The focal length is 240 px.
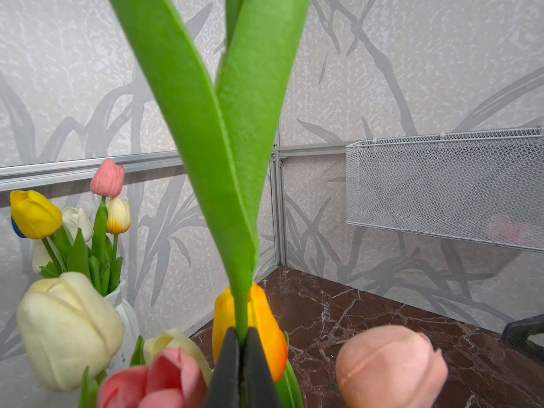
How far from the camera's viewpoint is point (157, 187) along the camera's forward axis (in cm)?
49.5

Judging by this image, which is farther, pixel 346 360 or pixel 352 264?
pixel 352 264

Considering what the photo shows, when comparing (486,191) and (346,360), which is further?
(486,191)

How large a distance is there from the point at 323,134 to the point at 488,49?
34.7 cm

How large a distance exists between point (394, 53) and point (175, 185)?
581mm

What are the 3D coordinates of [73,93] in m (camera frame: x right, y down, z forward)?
(-0.328, -0.170, 0.359)

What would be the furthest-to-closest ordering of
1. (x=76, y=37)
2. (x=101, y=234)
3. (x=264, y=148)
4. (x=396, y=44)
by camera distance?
1. (x=396, y=44)
2. (x=76, y=37)
3. (x=101, y=234)
4. (x=264, y=148)

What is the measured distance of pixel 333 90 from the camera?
67.8 cm

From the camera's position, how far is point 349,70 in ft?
2.118

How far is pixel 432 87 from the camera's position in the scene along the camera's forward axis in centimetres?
56.5

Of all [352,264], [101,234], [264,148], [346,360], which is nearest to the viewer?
[264,148]

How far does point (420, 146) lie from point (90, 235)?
2.111ft

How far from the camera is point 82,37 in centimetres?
36.3

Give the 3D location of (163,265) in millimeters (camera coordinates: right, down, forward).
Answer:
(-248, 131, 520)

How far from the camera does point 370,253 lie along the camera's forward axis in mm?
717

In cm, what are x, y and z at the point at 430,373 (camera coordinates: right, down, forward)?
(6.1, 6.1, 10.0)

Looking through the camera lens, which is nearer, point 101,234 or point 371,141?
point 101,234

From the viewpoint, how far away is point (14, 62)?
0.299 meters

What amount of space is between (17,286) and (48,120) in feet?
0.798

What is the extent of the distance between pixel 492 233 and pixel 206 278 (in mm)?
604

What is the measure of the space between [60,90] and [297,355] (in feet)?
2.011

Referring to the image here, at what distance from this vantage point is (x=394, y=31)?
57.9cm

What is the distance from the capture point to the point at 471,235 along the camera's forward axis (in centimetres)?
49.2
